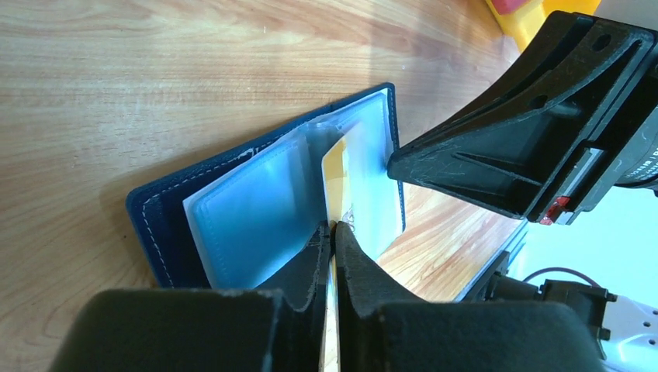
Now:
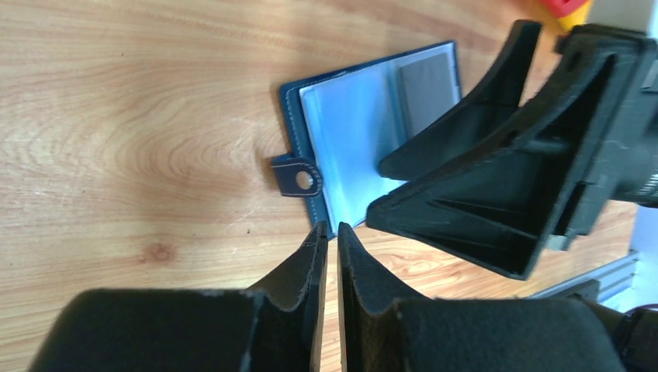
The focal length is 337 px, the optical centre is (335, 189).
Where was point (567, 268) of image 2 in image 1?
[488, 250]
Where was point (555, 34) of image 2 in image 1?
[487, 27]
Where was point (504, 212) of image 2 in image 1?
moved
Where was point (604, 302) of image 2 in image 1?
[510, 265]
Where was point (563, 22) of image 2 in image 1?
[504, 20]
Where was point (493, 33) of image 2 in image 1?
[440, 35]
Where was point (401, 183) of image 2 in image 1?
hidden
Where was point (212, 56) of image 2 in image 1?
[26, 151]
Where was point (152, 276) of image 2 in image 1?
out of view
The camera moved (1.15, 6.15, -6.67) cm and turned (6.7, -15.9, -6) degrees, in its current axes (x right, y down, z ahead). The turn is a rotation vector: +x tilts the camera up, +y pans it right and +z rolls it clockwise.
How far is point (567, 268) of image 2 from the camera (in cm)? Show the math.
Match in image 1: (488, 250)
Lens distortion: small
With the camera's turn undone = (488, 250) rotated by (-6.7, 15.9, 6) degrees = (618, 334)
Parallax in y = 334 - 268 = 66 px
Pixels from centre = 334 - 189 = 145 px
Depth = (focal length * move down - pixels from centre * move ahead) / parallax = (337 * 6.15 - 145 * (-6.67)) / 66 = (2072.55 - (-967.15)) / 66 = 3039.7 / 66 = 46.1 cm
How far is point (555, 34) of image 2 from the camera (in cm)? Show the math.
Match in image 1: (487, 27)
Lens distortion: small
With the camera's turn undone = (487, 27) rotated by (-6.7, 15.9, 6) degrees = (625, 71)
Parallax in x = 625 - 555 = 70 px
Pixels from centre = 625 - 335 = 290 px
Depth = (focal length * move right - pixels from centre * move ahead) / parallax = (337 * 1.15 - 290 * (-6.67)) / 70 = (387.55 - (-1934.3)) / 70 = 2321.85 / 70 = 33.2 cm
